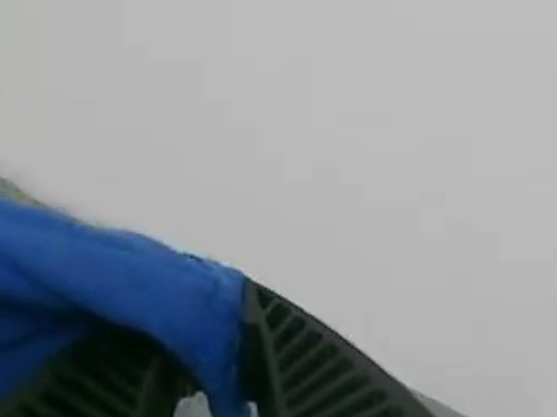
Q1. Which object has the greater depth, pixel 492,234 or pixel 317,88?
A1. pixel 492,234

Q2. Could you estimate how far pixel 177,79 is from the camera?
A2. 35.9 centimetres

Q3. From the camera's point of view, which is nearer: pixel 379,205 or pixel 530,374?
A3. pixel 379,205

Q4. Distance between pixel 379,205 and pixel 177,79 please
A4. 13.0 centimetres

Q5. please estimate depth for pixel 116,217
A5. 40.0 centimetres

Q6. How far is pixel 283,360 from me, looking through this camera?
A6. 10.8 centimetres

